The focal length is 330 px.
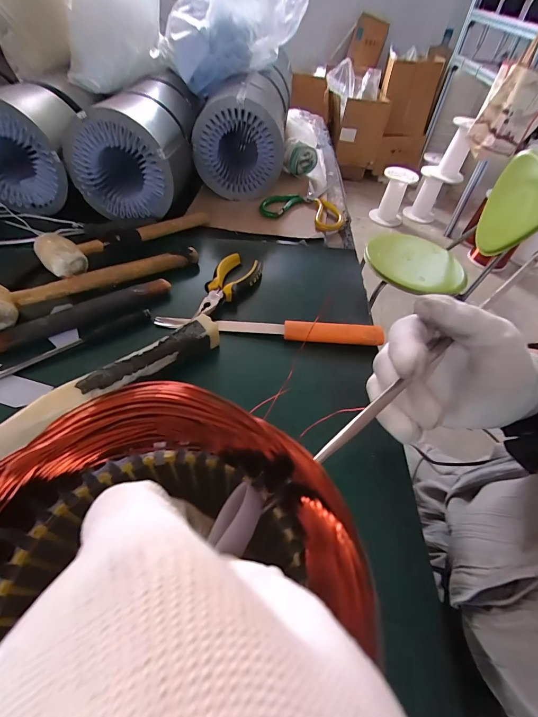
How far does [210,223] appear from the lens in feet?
1.787

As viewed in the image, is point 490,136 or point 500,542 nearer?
point 500,542

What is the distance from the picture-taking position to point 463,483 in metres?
0.351

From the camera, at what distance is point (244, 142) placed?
56.3 centimetres

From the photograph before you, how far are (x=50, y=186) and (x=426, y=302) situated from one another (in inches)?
22.94

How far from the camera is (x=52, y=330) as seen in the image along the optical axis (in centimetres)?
36.6

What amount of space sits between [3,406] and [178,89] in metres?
0.635

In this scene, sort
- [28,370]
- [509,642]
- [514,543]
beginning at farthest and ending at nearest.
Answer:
[28,370] → [514,543] → [509,642]

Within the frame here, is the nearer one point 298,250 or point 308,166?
point 298,250

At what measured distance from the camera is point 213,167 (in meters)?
0.592

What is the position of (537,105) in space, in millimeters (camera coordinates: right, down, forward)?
(1301, -1227, 1588)

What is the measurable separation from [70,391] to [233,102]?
1.657ft

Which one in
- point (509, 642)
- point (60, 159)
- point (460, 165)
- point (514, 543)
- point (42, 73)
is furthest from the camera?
point (460, 165)

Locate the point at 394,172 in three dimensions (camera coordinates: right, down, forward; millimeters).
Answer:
(836, -1239, 2186)

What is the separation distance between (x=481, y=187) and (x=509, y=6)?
30.93 inches

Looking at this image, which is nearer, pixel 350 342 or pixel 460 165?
pixel 350 342

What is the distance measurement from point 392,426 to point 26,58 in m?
0.883

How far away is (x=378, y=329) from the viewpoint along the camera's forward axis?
15.13 inches

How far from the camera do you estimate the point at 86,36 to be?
564 mm

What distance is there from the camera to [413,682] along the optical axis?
20.1 cm

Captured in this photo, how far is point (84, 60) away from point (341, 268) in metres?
0.601

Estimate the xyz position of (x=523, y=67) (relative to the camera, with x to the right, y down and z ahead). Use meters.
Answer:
(1.188, -1.356, 1.525)

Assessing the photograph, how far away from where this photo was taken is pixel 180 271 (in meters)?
0.460
